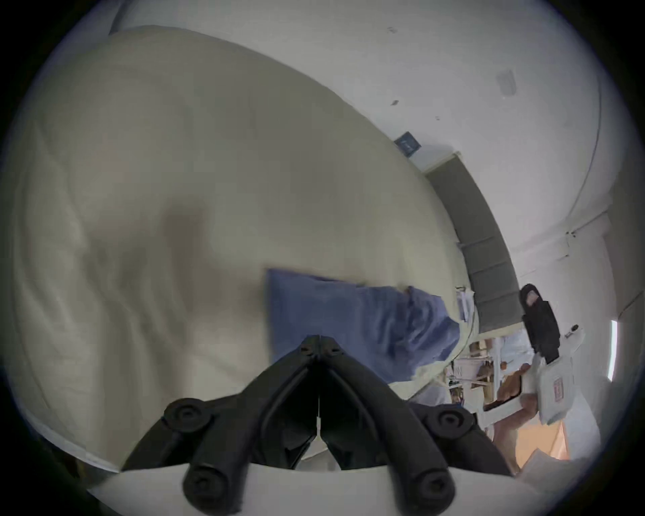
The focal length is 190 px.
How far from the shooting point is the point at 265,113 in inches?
9.50

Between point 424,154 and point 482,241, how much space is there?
0.725 meters

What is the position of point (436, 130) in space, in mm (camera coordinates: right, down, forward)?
(743, -836, 914)

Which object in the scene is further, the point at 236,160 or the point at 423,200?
the point at 423,200

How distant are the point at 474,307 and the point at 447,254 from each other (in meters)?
0.390

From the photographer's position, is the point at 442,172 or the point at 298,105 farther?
the point at 442,172

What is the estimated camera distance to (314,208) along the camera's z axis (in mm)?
239

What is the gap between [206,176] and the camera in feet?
0.509

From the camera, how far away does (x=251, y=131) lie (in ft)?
0.685

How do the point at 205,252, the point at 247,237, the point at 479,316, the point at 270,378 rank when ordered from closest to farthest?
the point at 270,378, the point at 205,252, the point at 247,237, the point at 479,316

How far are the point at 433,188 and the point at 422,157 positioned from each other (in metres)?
0.264

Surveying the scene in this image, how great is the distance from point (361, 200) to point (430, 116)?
107.5 centimetres

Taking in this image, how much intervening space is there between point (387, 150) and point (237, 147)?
655 mm

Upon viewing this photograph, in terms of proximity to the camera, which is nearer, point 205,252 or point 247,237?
point 205,252

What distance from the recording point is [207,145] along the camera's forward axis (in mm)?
161

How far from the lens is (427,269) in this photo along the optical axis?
44.2 centimetres

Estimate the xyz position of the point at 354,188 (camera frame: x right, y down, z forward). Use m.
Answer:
(0.057, -0.128, 0.328)

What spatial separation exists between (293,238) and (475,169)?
1.823 m

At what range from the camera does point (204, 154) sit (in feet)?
0.514

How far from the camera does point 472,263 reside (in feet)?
2.802

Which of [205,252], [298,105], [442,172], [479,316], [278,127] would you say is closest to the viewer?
[205,252]

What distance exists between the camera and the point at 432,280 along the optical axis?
1.459ft

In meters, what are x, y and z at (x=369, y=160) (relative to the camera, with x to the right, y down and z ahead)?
(0.117, -0.251, 0.437)
